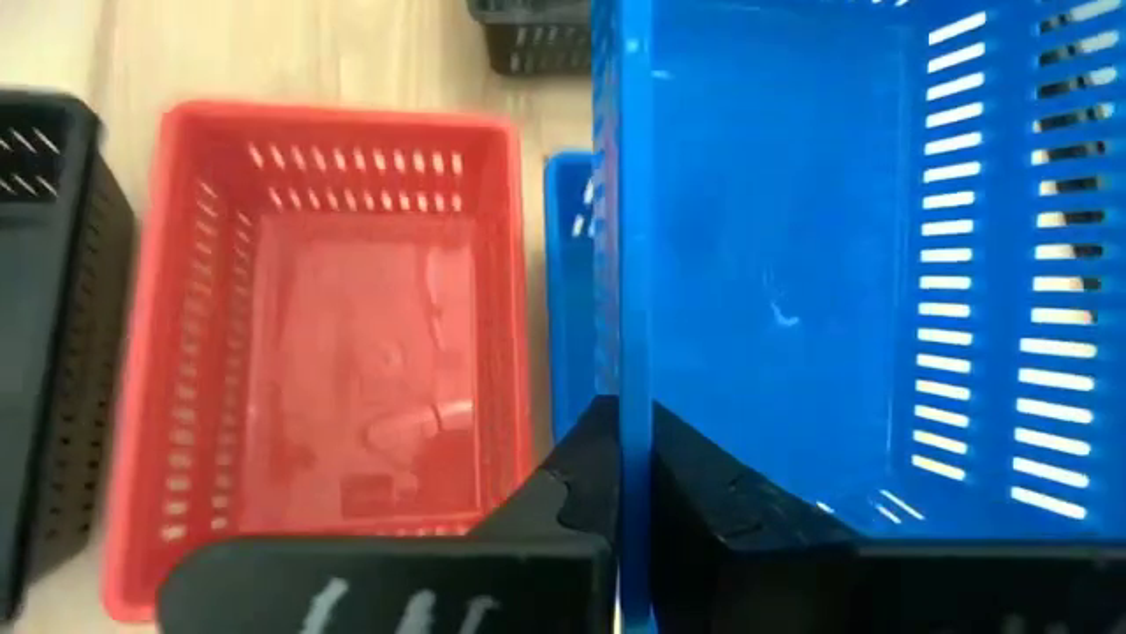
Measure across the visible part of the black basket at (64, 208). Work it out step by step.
Actual size ≈ 14.3 cm
Opposite edges: (66, 97), (66, 555)
Size in pixels = 555 - 97 = 458 px
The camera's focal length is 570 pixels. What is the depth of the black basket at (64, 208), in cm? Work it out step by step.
Depth = focal length · actual size / size in pixels = 570 · 14.3 / 458 = 17.8 cm
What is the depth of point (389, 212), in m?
0.229
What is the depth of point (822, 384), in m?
0.169
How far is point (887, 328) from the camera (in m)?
0.174
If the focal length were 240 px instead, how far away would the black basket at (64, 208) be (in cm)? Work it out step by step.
Depth = focal length · actual size / size in pixels = 240 · 14.3 / 458 = 7.5 cm
